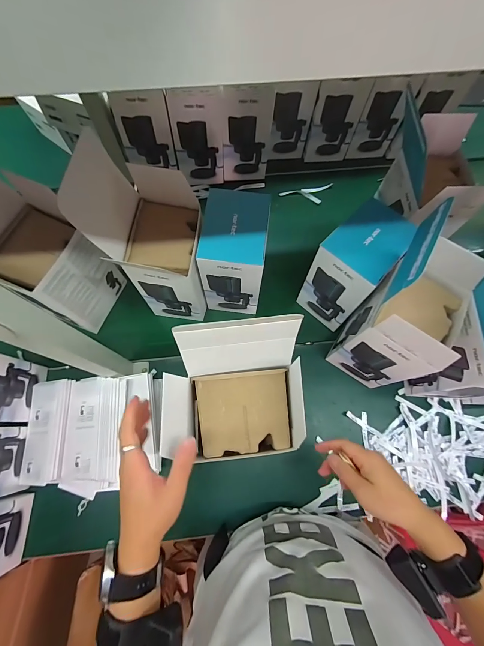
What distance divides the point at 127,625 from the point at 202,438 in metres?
0.188

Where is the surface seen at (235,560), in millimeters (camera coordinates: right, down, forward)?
(-9, 327, 402)

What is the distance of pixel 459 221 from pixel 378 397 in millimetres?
380

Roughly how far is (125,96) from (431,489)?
3.283 ft

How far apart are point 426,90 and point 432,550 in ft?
2.938

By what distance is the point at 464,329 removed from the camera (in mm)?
476

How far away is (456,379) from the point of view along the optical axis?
488 mm

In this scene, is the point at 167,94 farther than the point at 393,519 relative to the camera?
Yes

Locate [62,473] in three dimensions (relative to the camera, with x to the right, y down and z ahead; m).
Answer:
(-0.338, 0.283, 0.551)

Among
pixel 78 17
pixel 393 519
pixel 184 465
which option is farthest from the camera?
pixel 393 519

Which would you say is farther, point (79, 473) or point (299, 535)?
point (79, 473)

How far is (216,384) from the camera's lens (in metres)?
0.418

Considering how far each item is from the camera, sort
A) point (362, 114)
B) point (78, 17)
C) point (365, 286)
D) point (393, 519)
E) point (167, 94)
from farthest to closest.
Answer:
point (362, 114), point (167, 94), point (365, 286), point (393, 519), point (78, 17)

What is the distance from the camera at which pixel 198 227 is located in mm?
512

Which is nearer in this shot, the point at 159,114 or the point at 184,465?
the point at 184,465

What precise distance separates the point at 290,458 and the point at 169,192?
0.553 m

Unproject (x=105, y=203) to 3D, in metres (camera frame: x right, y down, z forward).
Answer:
(-0.208, -0.181, 0.445)

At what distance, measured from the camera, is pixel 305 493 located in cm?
56.7

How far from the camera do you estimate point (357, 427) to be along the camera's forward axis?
2.015 ft

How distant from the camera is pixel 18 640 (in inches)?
30.92

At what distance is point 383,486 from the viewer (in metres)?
0.366

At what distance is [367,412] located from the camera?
0.625 meters

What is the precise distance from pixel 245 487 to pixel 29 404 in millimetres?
462
